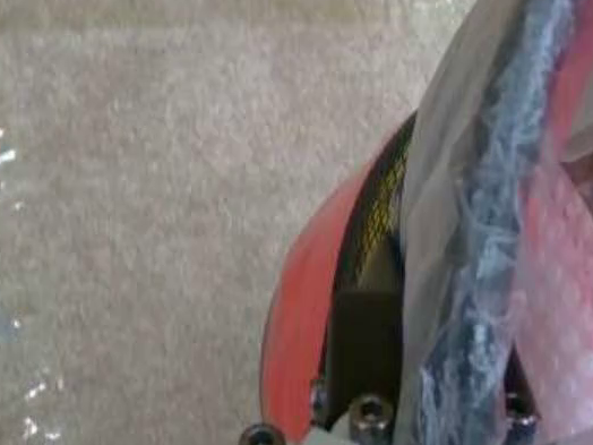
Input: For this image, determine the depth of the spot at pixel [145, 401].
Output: About 41.3 cm.
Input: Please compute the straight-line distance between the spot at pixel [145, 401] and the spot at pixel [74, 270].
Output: The distance is about 9.5 cm.
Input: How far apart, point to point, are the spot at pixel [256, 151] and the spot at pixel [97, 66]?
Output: Around 14.9 cm, point to point.
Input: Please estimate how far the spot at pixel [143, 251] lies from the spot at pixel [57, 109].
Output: Approximately 11.9 cm.
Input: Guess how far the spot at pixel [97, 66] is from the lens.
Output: About 52.0 cm from the camera.
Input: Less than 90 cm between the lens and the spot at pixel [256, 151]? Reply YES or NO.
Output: YES
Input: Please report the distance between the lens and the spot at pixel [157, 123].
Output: 51.6 cm.
